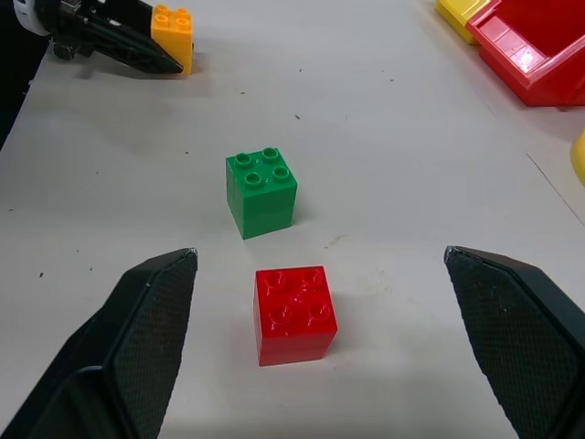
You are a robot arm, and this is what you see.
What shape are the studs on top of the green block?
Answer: Round
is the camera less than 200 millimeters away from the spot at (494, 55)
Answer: no
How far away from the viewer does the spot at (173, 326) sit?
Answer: 83 millimeters
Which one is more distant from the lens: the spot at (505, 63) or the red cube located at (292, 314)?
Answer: the spot at (505, 63)
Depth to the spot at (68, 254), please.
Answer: 184 millimeters
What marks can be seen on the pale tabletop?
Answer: It has small dark specks scattered on it and a few faint smudges.
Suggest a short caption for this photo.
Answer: Toy blocks between black gripper fingers
